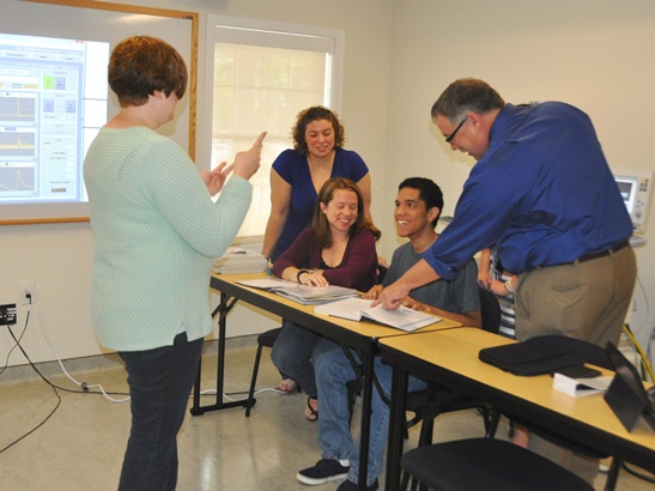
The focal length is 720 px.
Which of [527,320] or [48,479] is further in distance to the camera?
[48,479]

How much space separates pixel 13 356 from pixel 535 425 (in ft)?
9.84

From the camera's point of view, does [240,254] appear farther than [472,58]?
No

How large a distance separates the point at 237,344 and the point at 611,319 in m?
2.82

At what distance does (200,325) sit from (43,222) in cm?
239

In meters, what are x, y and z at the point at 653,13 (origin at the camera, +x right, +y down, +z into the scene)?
(1.55, -1.10, 3.42)

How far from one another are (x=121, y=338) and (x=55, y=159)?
2.42 meters

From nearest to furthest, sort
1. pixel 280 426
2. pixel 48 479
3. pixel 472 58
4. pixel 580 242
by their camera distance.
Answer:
1. pixel 580 242
2. pixel 48 479
3. pixel 280 426
4. pixel 472 58

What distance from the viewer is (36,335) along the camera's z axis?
13.1 ft

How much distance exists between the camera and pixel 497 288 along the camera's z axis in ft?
11.6

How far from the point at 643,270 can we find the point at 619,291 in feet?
4.41

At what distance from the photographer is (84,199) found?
13.2 ft

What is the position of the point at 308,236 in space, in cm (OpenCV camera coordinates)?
(-9, -4, 328)

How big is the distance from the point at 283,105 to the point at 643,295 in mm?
2470

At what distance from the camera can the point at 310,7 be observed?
469 cm

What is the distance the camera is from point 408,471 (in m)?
1.95

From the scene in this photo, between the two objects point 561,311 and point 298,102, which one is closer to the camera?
point 561,311

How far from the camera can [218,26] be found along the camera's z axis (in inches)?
171

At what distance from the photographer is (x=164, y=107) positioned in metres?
1.84

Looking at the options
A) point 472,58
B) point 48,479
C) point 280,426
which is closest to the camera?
point 48,479

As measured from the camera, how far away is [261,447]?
10.5 feet

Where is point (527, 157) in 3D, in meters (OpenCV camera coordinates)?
(0.60, -0.27, 2.16)

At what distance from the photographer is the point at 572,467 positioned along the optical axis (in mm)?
2371
